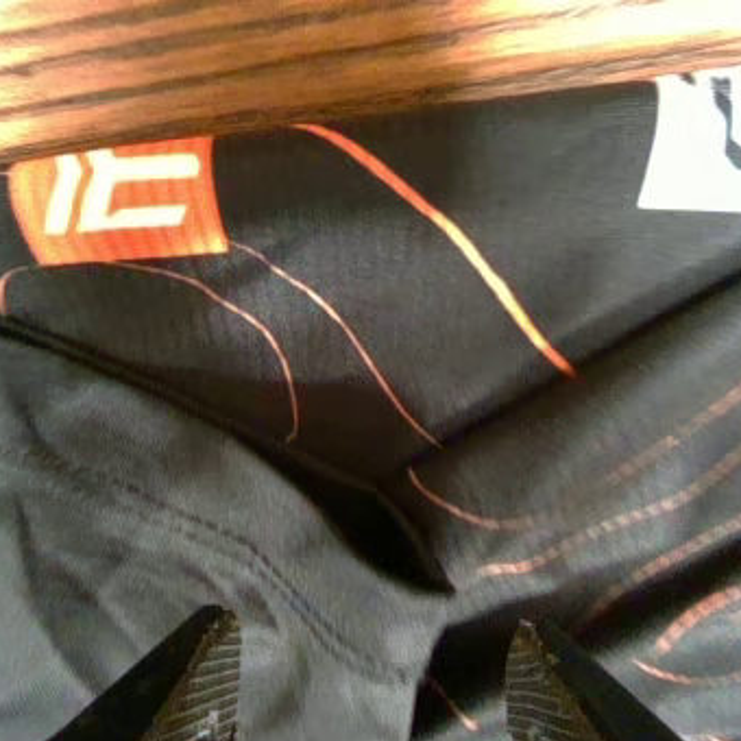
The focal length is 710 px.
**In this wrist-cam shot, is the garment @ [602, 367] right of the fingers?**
Yes

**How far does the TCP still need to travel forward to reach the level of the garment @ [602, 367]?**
Around 0.024m

